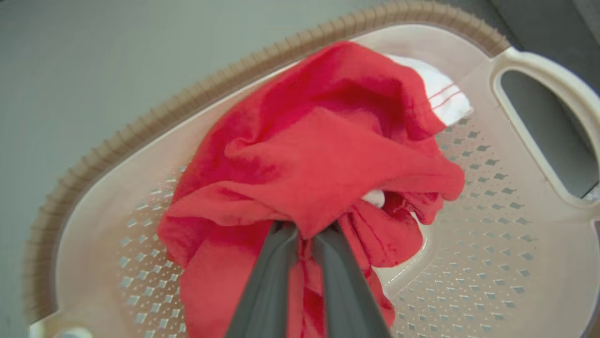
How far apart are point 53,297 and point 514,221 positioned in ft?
0.969

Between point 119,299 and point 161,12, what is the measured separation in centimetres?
34.2

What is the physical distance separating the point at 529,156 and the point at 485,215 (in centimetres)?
6.3

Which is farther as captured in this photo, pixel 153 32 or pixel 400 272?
pixel 153 32

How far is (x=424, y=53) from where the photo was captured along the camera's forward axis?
0.488 feet

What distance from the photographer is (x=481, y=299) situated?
169 millimetres

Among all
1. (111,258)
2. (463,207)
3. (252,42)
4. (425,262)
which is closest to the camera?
(111,258)

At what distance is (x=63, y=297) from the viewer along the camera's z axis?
115 mm

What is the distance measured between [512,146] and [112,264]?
277 mm

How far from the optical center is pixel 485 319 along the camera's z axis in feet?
0.517

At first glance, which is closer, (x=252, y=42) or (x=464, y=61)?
(x=464, y=61)

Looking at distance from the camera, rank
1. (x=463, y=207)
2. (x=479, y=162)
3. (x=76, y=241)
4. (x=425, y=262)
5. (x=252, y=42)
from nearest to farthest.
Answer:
(x=76, y=241)
(x=479, y=162)
(x=463, y=207)
(x=425, y=262)
(x=252, y=42)

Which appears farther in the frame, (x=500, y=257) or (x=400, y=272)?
(x=400, y=272)

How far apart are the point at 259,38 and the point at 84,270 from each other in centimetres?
28.9

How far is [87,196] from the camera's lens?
0.123 metres

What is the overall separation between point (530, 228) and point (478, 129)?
0.261 feet

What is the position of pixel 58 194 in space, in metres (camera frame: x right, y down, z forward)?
(-0.123, 0.008, 0.111)

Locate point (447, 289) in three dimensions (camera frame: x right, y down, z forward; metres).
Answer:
(0.130, 0.097, 0.196)

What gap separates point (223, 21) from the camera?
281mm

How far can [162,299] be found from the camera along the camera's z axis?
17.6 cm

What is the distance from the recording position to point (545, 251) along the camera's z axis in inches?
5.75

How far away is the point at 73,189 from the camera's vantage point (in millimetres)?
117

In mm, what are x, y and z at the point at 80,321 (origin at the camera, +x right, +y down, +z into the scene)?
(-121, 79, 118)
